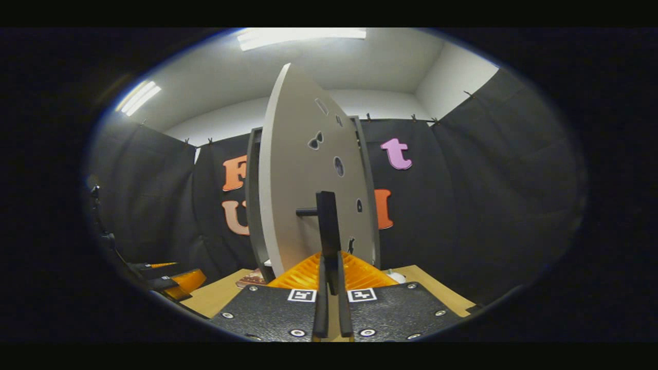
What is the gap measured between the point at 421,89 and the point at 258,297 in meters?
2.754

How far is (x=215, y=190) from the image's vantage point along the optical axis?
1.046 metres

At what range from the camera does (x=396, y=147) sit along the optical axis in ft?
3.495

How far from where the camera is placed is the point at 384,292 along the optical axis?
2.41 inches

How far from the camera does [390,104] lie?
1858mm

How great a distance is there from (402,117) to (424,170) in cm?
127.3

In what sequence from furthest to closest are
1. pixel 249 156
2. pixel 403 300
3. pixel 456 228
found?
pixel 456 228
pixel 249 156
pixel 403 300

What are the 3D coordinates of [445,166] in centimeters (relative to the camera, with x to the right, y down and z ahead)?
(85.5, -19.3, 96.9)

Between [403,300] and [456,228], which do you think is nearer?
[403,300]

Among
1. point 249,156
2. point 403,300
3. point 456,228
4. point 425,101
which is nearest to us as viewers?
point 403,300

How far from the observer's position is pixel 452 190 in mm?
937

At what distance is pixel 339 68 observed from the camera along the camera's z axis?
1523 mm

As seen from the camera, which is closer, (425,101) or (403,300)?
(403,300)

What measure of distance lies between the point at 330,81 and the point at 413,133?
4.971 ft

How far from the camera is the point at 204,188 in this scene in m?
1.016

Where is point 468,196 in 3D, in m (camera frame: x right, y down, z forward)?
(0.917, 0.055, 0.792)

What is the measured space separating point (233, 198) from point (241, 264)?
0.566 m

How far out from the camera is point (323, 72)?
5.227 feet

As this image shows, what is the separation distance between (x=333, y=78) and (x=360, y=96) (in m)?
0.467

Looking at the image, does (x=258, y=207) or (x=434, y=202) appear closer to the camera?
(x=258, y=207)

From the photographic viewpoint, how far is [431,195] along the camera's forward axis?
3.168 feet

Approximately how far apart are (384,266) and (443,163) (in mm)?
948

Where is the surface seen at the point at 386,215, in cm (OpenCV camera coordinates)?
(36.7, 19.5, 100.5)
